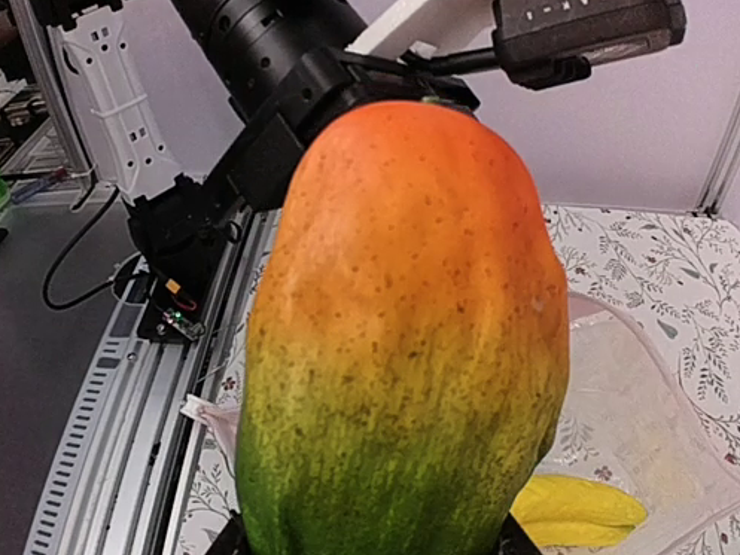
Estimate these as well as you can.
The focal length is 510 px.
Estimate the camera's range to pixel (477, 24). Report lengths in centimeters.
About 13.6 centimeters from the camera.

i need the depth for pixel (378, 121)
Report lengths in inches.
2.8 inches or so.

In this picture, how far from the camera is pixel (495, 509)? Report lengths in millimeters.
I'd estimate 74 millimeters.

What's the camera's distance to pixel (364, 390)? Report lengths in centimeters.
6.6 centimeters, roughly.

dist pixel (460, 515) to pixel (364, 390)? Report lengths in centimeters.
Approximately 2.7 centimeters.

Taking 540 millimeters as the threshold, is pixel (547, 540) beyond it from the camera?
no

